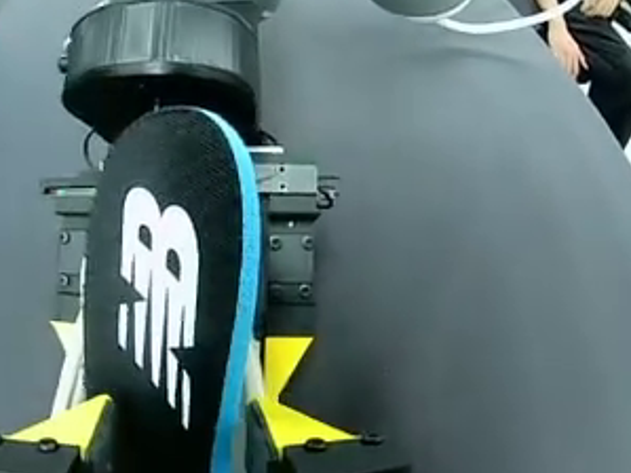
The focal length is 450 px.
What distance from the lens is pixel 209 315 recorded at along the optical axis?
0.328 feet

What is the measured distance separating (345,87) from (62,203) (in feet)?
0.83

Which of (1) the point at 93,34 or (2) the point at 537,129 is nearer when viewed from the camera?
(1) the point at 93,34

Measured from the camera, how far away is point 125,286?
0.350 feet

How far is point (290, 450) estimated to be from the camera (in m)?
0.09

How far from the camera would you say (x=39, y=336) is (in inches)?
8.51

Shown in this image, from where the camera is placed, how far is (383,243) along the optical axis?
277mm

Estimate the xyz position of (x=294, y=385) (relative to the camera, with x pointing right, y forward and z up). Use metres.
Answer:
(-0.008, 0.223, -0.077)

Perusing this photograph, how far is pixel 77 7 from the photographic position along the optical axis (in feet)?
1.40

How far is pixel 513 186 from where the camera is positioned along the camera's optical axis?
318 millimetres

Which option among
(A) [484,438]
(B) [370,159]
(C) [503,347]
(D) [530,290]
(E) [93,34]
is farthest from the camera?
(B) [370,159]

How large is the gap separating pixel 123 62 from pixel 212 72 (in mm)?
26

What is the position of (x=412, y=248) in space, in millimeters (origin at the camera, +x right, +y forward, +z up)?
(62, 278, -7)

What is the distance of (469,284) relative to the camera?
0.27m

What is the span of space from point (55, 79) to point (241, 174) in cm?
35.2

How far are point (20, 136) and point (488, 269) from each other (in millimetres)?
369

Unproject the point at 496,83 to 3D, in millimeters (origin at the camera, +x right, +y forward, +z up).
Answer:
(184, 390, 141)

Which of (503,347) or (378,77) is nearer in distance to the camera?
(503,347)

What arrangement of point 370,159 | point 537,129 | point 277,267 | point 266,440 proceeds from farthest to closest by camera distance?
point 537,129, point 370,159, point 277,267, point 266,440

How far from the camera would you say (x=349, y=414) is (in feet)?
0.71

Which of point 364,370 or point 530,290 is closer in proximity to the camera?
point 364,370

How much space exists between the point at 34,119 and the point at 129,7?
26.9 centimetres
